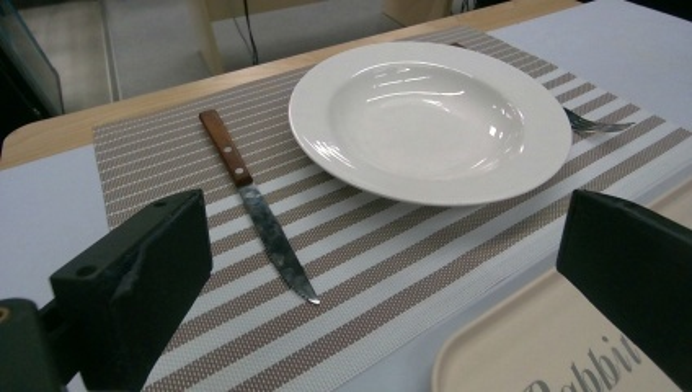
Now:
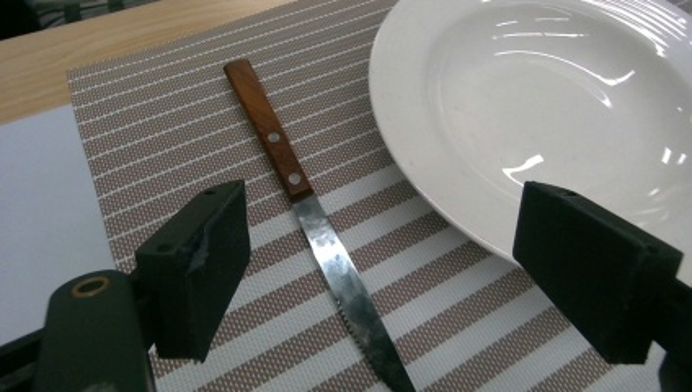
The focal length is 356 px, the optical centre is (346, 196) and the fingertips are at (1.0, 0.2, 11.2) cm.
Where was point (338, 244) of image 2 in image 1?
[268, 209]
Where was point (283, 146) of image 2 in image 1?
[234, 154]
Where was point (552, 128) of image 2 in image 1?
[417, 131]
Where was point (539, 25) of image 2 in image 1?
[400, 75]
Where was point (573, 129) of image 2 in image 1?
[430, 130]
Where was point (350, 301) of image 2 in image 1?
[272, 241]
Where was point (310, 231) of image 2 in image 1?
[248, 202]
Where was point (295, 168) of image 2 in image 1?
[240, 165]
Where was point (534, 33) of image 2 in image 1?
[398, 81]
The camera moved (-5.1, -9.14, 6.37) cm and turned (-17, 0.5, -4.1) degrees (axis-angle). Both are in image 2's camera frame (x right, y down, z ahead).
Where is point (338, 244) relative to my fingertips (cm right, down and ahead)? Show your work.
In image 1: (268, 209)
Lens distortion: small
Corrected for the turn = (268, 209) rotated by (17, -0.5, 4.1) degrees = (265, 95)
Disparity in y = 95 - 244 = -149 px
Pixels from centre = 95 - 196 = -101 px
Depth = (focal length * move down - pixels from centre * move ahead) / disparity = (356 * (-9.14) - (-101) * 6.37) / (-149) = (-3253.84 - (-643.37)) / (-149) = -2610.47 / (-149) = 17.5 cm
Right of the camera = (x - centre x) * depth / focal length = (338 - 346) * 17.5 / 356 = -0.4 cm
Down from the camera = (y - centre y) * depth / focal length = (244 - 196) * 17.5 / 356 = 2.4 cm
From the fingertips = (right, down, depth) - fingertips = (-0.4, 2.4, 17.5) - (1.0, 0.2, 11.2) = (-1.4, 2.2, 6.3) cm
Between the fingers? no
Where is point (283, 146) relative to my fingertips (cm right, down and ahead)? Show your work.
In image 1: (234, 154)
Lens distortion: small
Corrected for the turn = (234, 154) rotated by (17, -0.5, 4.1) degrees = (228, 30)
Disparity in y = 30 - 146 = -116 px
Pixels from centre = 30 - 196 = -166 px
Depth = (focal length * move down - pixels from centre * move ahead) / disparity = (356 * (-9.14) - (-166) * 6.37) / (-116) = (-3253.84 - (-1057.42)) / (-116) = -2196.42 / (-116) = 18.9 cm
Right of the camera = (x - centre x) * depth / focal length = (283 - 346) * 18.9 / 356 = -3.3 cm
Down from the camera = (y - centre y) * depth / focal length = (146 - 196) * 18.9 / 356 = -2.7 cm
From the fingertips = (right, down, depth) - fingertips = (-3.3, -2.7, 18.9) - (1.0, 0.2, 11.2) = (-4.3, -2.9, 7.7) cm
Between the fingers? no
